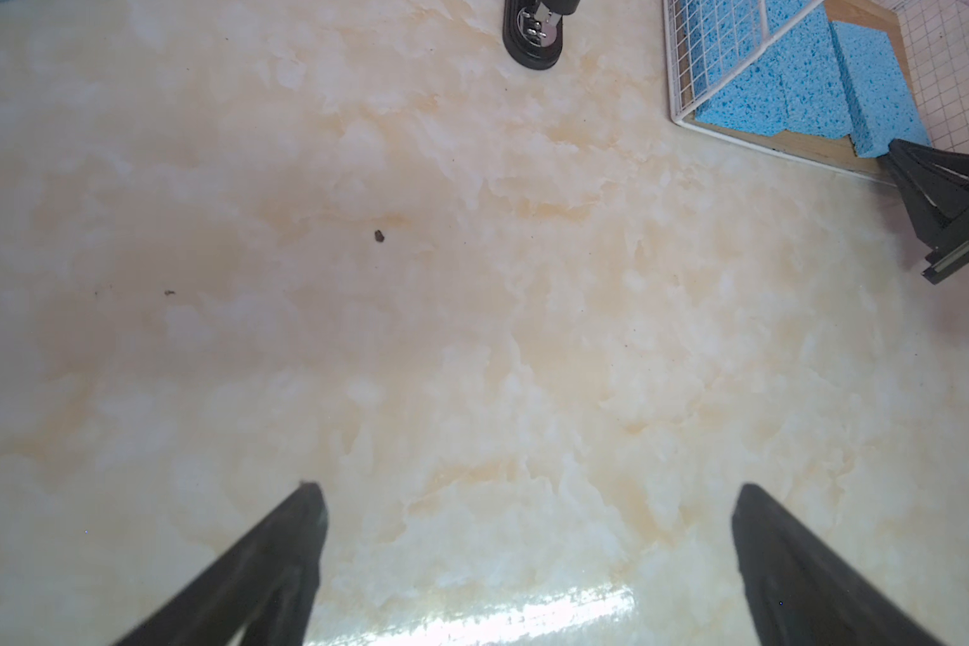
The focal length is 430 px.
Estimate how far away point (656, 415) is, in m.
0.265
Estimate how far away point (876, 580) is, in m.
0.297
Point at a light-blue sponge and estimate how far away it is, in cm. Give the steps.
Pixel: (886, 118)
Edges: (867, 28), (891, 140)
Size in pixels = √((891 - 867)² + (140 - 28)²) = 115 px
Real size ≈ 10.8 cm
Distance = focal length · real size / size in pixels = 430 · 10.8 / 115 = 40.4 cm
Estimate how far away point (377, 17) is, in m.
0.258
